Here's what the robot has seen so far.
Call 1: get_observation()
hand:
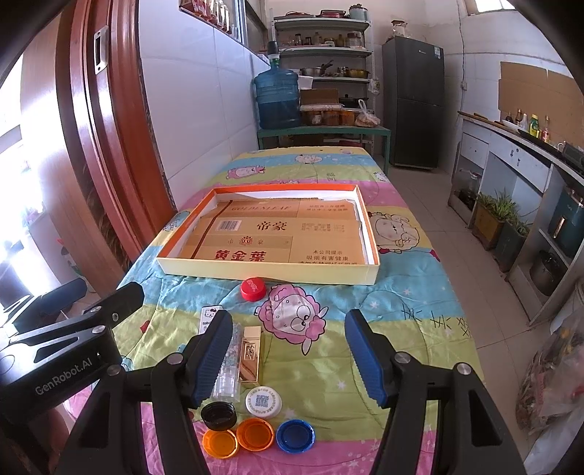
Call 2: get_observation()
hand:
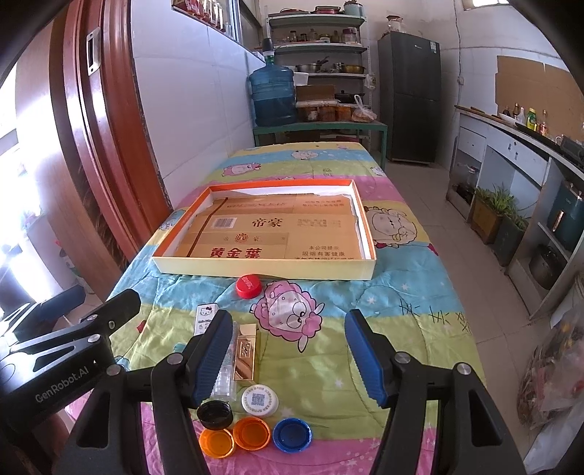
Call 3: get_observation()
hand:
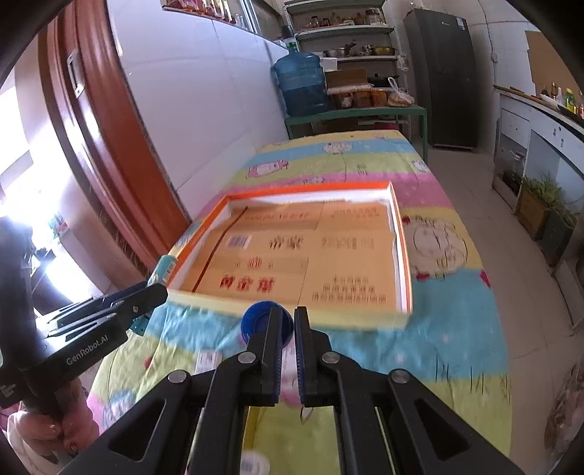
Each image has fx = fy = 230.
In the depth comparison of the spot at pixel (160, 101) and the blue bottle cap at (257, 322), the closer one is the blue bottle cap at (257, 322).
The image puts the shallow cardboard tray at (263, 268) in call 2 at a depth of 264 mm.
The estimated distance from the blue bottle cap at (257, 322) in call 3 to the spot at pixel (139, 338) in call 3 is 238 mm.
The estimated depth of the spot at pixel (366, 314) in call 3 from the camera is 175 mm.
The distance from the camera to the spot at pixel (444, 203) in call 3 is 297 mm.
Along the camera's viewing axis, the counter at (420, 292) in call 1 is 244 mm out.
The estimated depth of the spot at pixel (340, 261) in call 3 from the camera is 260 mm.
